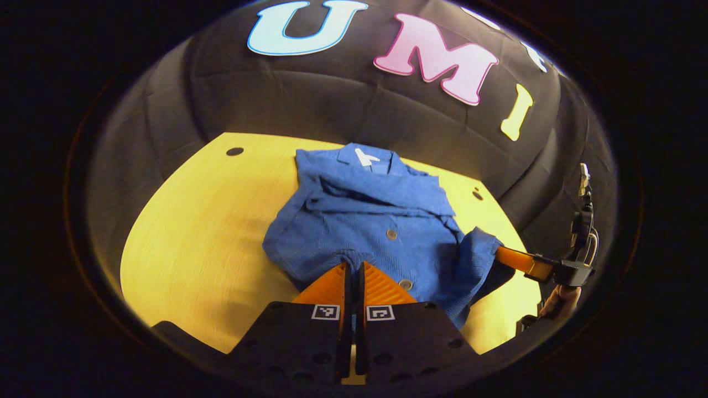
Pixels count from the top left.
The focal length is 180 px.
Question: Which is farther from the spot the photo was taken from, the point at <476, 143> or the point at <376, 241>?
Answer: The point at <476, 143>

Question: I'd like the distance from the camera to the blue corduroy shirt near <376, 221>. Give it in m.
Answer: 0.334m

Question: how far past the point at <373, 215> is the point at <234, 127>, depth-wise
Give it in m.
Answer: 0.115m

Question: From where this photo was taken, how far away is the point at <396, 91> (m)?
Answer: 0.385m

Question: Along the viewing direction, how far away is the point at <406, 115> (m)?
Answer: 0.456m

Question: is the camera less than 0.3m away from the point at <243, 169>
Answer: No

